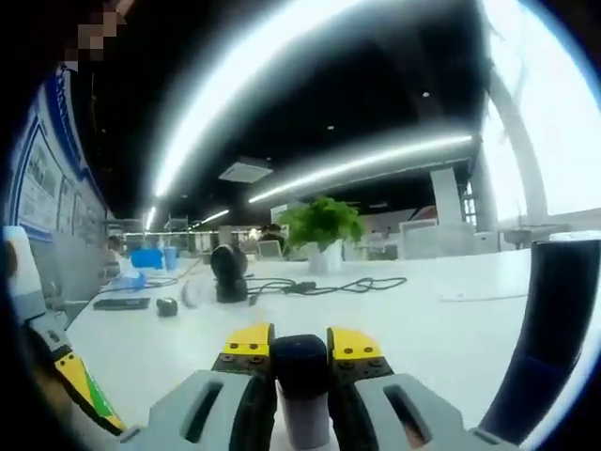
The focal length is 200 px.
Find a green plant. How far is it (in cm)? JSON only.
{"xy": [324, 221], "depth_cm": 73.1}
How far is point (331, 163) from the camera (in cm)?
378.7
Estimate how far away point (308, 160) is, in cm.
363.3
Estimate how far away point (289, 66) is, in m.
1.539
